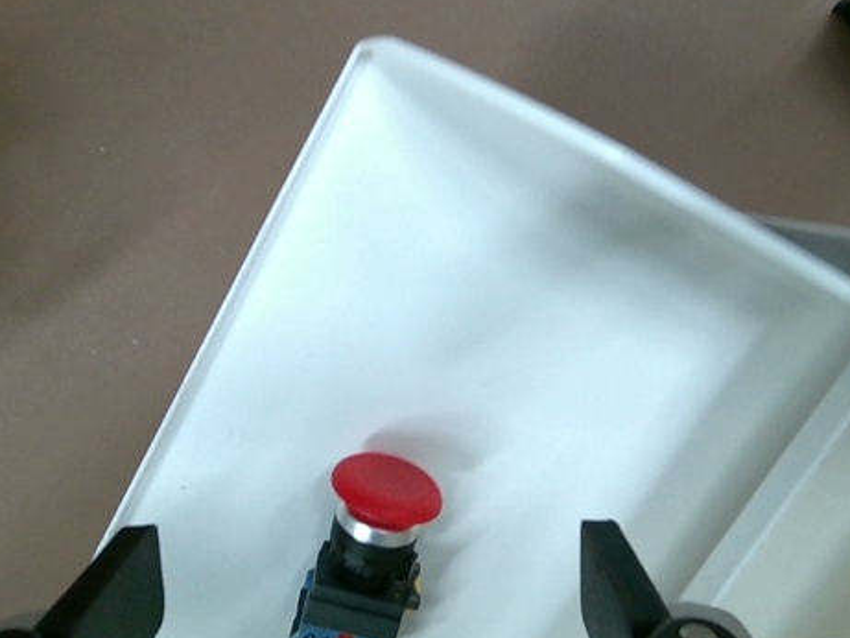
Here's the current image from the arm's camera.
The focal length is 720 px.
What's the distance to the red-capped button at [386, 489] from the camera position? Somewhere near 248 mm.
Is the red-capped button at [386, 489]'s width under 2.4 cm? No.
